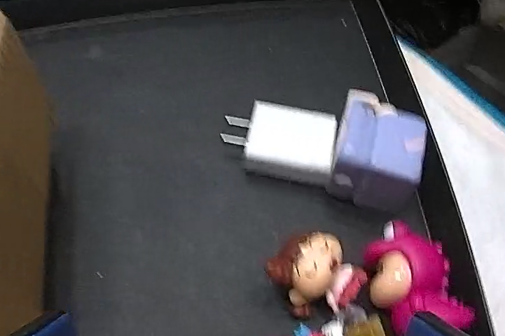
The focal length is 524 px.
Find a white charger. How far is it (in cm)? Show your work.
Position in the image: (284, 145)
Opposite edges: (272, 175), (285, 106)
Apparent span = √((285 − 272)² + (175 − 106)²) = 70 px
True span ≈ 4.0 cm
Distance from the camera = focal length × true span / apparent span = 524 × 4.0 / 70 = 29.9 cm
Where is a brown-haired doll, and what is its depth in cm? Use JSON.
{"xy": [304, 271], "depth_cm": 23.9}
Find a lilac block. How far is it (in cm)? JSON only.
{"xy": [382, 155], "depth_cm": 25.5}
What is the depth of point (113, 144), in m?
0.30
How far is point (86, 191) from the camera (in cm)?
28.8
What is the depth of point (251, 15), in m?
0.36
